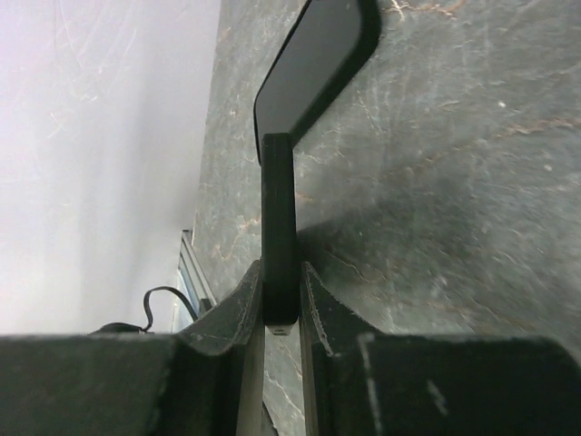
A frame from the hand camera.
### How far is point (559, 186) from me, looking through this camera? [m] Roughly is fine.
About 0.11 m.

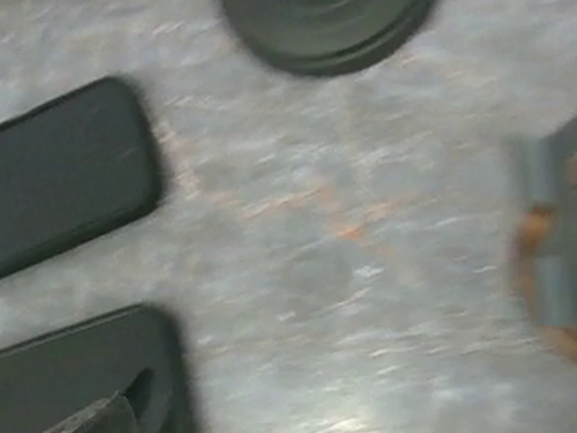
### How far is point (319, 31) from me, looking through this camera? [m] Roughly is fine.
About 0.37 m.

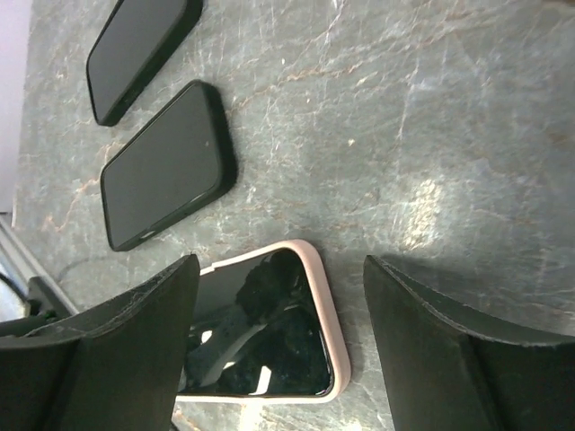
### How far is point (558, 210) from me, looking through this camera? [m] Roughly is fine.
About 0.11 m.

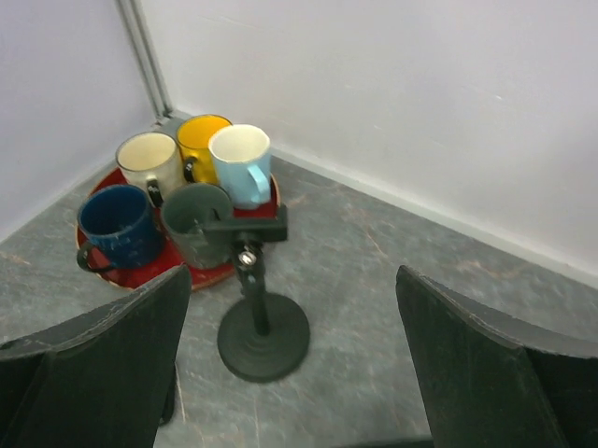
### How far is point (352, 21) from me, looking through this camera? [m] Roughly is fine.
About 0.46 m.

